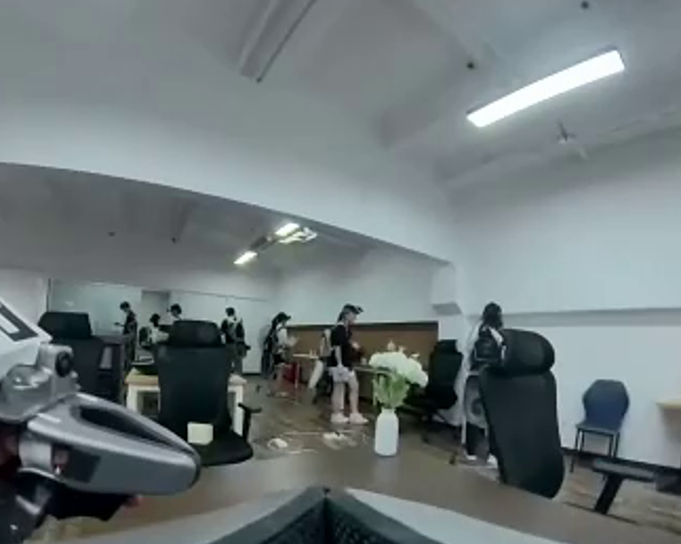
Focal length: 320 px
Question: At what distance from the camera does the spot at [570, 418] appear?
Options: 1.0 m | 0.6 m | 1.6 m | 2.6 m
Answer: 2.6 m

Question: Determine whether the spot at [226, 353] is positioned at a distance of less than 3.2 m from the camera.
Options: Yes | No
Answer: Yes

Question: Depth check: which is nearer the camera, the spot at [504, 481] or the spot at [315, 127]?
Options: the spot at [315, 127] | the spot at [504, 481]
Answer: the spot at [504, 481]

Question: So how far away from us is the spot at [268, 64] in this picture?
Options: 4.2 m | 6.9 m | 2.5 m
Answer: 2.5 m

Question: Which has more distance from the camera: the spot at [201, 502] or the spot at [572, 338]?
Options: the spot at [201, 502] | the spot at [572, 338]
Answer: the spot at [572, 338]

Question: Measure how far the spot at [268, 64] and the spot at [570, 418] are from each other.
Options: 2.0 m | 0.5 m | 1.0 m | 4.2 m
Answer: 4.2 m

